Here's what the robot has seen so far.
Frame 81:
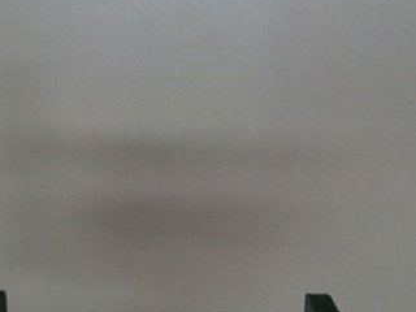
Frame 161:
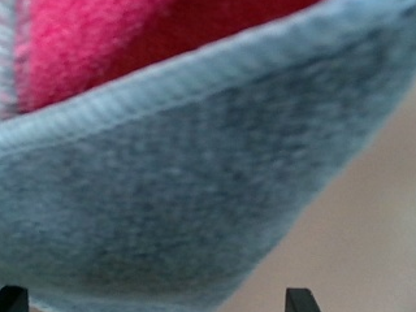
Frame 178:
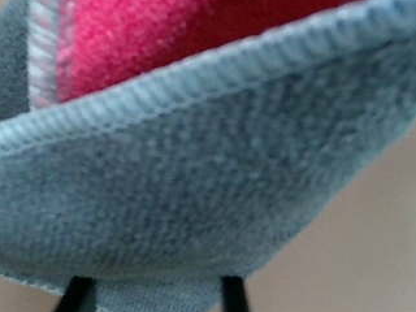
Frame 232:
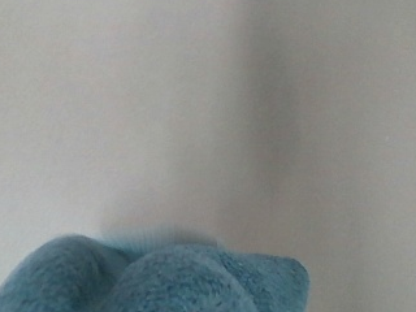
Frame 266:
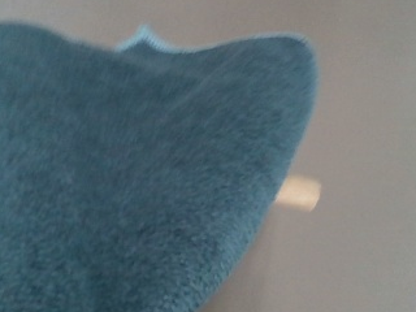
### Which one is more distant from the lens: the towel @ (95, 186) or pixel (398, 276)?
pixel (398, 276)

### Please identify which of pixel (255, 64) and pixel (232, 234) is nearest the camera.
pixel (232, 234)

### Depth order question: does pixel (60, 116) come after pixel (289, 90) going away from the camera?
no

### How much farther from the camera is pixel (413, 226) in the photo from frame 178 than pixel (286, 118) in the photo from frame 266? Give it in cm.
37.2cm

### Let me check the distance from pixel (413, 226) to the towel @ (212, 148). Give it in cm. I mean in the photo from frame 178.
52.7cm

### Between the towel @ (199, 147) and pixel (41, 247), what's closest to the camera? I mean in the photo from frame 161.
the towel @ (199, 147)

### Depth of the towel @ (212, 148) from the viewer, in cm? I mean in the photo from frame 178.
9.1cm

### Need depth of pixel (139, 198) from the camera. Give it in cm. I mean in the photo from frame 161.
9.9cm

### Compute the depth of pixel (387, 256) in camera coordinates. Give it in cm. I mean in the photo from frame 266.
40.6cm

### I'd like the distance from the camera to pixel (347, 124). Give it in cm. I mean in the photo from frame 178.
8.2cm

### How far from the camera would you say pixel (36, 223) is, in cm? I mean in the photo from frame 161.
11.6cm

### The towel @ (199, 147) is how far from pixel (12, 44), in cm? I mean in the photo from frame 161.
4.0cm

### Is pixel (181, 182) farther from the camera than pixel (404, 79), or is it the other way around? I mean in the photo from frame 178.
pixel (181, 182)

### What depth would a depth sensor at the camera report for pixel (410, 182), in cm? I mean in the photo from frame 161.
61.5cm

